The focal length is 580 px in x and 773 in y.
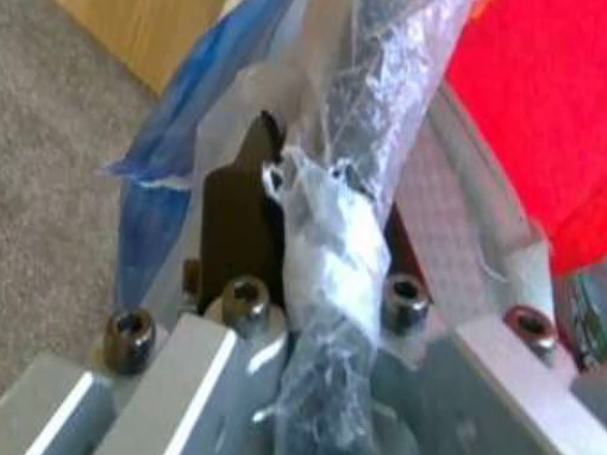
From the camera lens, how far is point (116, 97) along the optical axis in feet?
1.192

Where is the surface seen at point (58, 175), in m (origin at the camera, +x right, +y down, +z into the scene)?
(-0.151, -0.024, 0.342)

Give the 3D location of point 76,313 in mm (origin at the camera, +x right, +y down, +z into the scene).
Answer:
(-133, 38, 329)

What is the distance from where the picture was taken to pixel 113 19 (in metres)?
0.336

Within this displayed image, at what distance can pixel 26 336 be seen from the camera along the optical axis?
0.315m

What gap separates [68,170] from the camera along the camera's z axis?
13.59 inches

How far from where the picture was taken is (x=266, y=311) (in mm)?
107

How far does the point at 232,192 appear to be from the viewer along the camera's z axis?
122mm

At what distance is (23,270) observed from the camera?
32.2 cm

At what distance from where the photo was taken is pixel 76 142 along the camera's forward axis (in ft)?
1.138

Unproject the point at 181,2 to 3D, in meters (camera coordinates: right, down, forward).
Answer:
(-0.067, -0.092, 0.307)

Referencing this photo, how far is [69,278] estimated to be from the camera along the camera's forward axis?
0.332m
